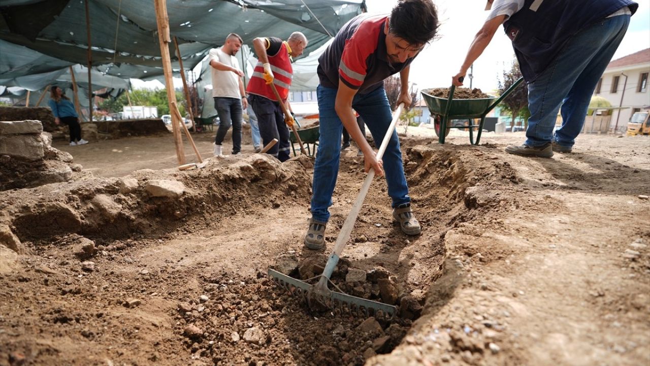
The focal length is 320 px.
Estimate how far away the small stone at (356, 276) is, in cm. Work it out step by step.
Endpoints: (345, 275), (366, 275)
Real size ≈ 11.3 cm
Apparent size = 366 − 345 = 21 px
Depth = focal length × real size ÷ apparent size = 320 × 11.3 ÷ 21 = 172.2 cm
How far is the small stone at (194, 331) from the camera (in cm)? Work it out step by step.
Endpoints: (183, 332), (203, 332)
Real size ≈ 9.1 cm
Apparent size = 203 − 183 = 20 px
Depth = focal length × real size ÷ apparent size = 320 × 9.1 ÷ 20 = 145.6 cm
